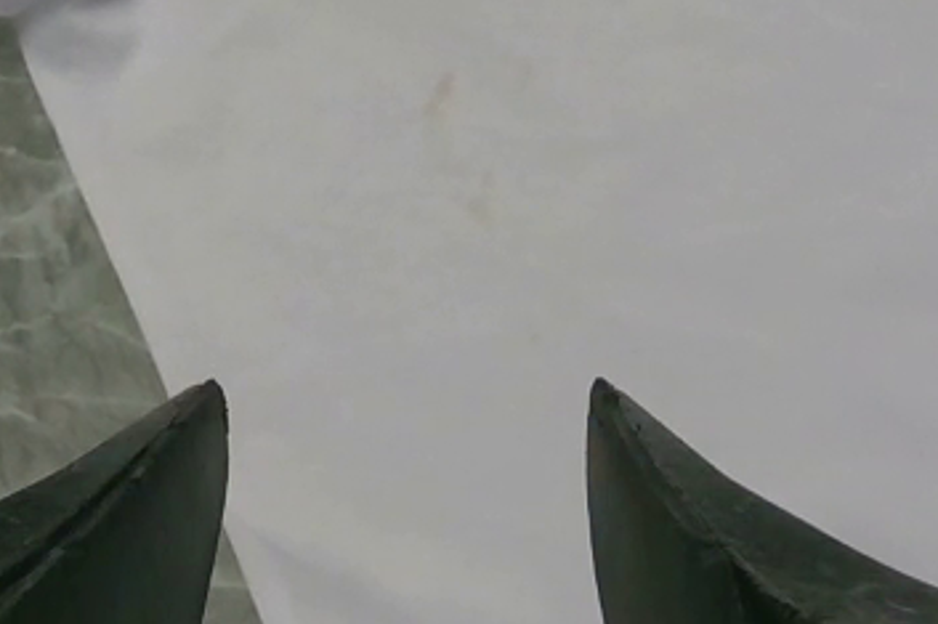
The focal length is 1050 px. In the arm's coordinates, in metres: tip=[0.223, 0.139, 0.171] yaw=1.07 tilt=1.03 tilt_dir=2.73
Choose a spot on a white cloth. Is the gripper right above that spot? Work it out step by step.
White cloth: at (745, 70)
Spot straight below the gripper: (507, 425)
Error right in the picture ≈ 0.072 m
Error up in the picture ≈ 0.106 m
Picture right, in the arm's axes = (cos(yaw), sin(yaw)) = (cos(1.07), sin(1.07)) = (0.480, 0.877)
Picture up, in the arm's axes = (-sin(yaw), cos(yaw)) = (-0.877, 0.480)
Move = error right * picture right + error up * picture up = 0.072 * (0.480, 0.877) + 0.106 * (-0.877, 0.480) = (-0.058, 0.114) m
Goal = tip + move = (0.223, 0.139) + (-0.058, 0.114) = (0.165, 0.253) m
Distance to move = sqrt((-0.058)^2 + 0.114^2) = 0.128 m
Lined up (within 0.02 m)? 0.128 >= 0.02, so no
